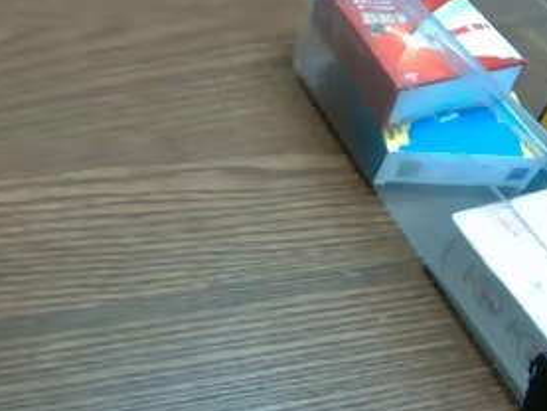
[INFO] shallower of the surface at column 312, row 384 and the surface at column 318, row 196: the surface at column 312, row 384
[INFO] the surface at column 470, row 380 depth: 270 millimetres
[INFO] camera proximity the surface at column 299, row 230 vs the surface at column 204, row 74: the surface at column 299, row 230
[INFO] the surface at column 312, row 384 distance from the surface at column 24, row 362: 108 millimetres
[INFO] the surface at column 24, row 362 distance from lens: 233 millimetres
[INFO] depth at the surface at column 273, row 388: 249 millimetres
